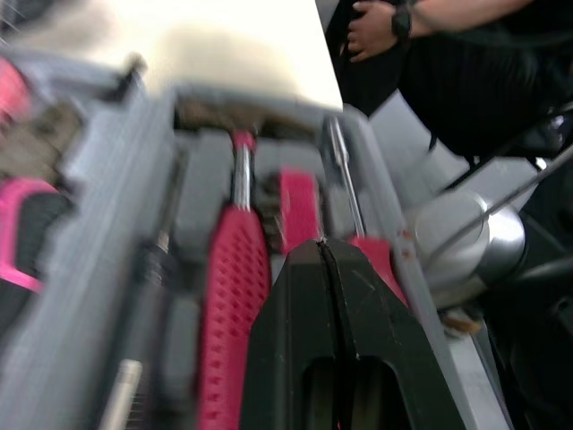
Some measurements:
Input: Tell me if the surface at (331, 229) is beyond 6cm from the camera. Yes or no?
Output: yes
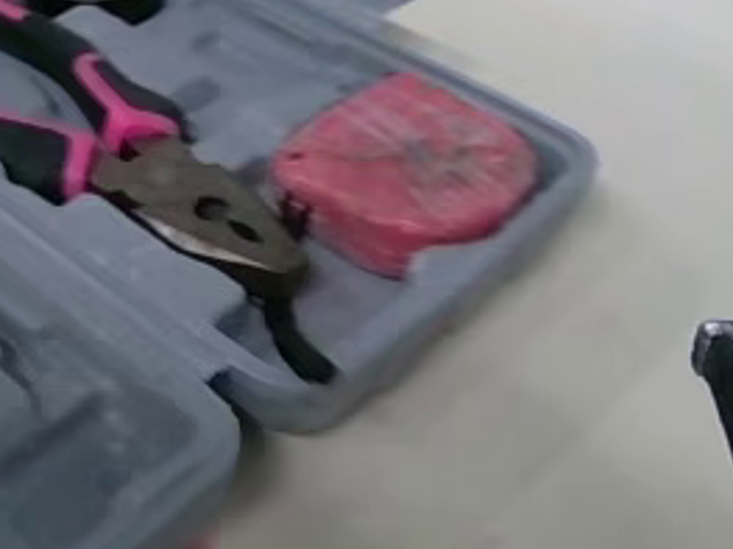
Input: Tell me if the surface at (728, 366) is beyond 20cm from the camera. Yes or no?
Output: no
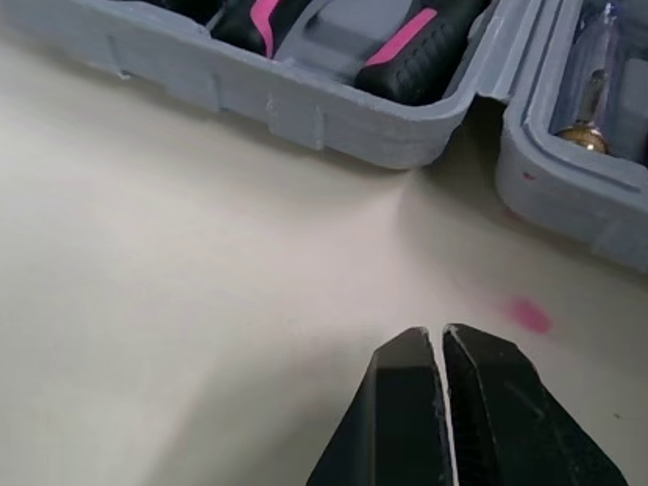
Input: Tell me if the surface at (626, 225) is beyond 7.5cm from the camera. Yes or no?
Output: yes
